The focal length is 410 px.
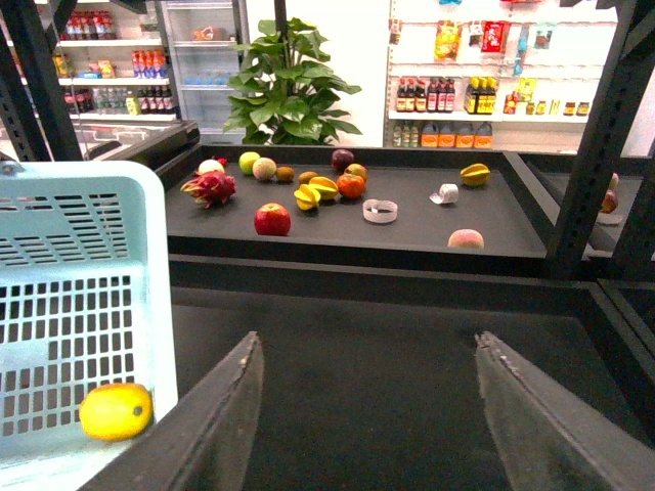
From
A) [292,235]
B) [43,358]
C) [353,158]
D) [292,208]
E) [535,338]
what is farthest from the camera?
[353,158]

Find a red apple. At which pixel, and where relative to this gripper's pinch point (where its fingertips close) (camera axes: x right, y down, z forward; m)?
[271, 218], offset (-0.151, -0.104, 0.939)

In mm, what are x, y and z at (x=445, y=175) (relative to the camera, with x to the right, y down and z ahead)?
(411, -262, 1422)

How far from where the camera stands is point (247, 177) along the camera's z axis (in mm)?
1425

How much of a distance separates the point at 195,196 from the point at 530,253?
35.87 inches

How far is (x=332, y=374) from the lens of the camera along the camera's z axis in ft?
2.17

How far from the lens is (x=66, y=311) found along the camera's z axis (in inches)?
19.69

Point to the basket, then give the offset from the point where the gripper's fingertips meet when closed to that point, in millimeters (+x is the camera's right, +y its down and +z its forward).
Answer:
[83, 255], offset (-299, -17, 381)

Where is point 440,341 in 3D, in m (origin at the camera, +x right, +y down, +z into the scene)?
(0.199, 0.161, 0.720)

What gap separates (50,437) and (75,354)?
9.1 centimetres

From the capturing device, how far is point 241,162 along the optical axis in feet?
4.81

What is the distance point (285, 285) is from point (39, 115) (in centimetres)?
58.4

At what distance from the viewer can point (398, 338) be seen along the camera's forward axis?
2.391 ft

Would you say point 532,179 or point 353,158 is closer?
point 532,179

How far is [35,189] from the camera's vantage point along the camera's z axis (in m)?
0.37

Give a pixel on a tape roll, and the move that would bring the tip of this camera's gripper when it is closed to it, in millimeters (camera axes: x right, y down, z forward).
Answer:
(379, 210), offset (138, -138, 1066)

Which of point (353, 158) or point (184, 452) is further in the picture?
point (353, 158)

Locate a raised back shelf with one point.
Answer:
(409,240)

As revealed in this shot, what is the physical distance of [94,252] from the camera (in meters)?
0.48

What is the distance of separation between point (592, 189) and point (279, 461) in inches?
25.80

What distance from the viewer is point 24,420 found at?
462 mm
